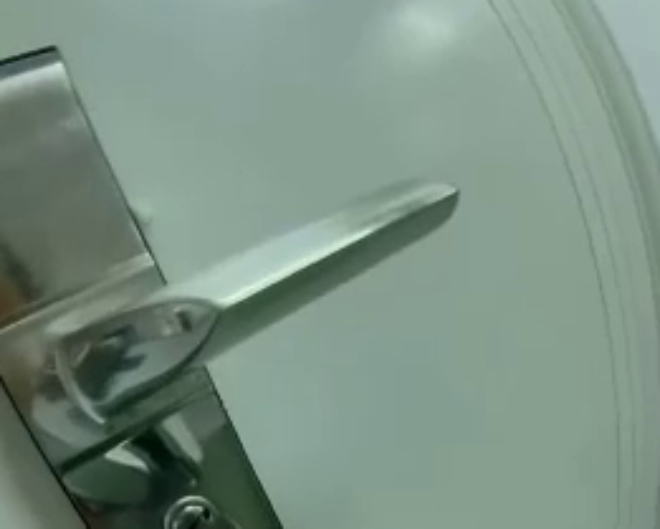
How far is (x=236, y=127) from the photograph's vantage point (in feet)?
0.569

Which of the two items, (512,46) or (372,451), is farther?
(512,46)

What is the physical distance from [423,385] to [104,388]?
18.0 cm

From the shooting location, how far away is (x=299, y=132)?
195 millimetres

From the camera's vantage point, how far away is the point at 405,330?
0.692 ft

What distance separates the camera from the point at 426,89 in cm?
27.3

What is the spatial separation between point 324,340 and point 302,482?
0.221 feet

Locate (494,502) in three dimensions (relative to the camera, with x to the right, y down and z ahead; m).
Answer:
(0.129, 0.164, 0.244)

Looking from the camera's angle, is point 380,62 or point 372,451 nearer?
point 372,451

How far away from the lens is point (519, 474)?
268 mm

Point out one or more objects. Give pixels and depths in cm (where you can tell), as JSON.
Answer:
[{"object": "lever handle", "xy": [317, 261], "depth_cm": 10.0}, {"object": "steel lock plate", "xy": [8, 198], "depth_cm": 10.3}, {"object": "white door", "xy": [436, 21]}]

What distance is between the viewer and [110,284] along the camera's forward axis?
0.117 m

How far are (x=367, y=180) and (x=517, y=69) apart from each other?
0.310 meters

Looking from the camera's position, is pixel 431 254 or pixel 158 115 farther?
pixel 431 254

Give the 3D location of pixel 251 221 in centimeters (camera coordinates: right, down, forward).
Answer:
(-3.3, -1.9, 16.8)

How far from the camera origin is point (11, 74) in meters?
0.113

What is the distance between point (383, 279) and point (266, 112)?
0.102 meters

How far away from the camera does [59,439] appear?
0.308ft
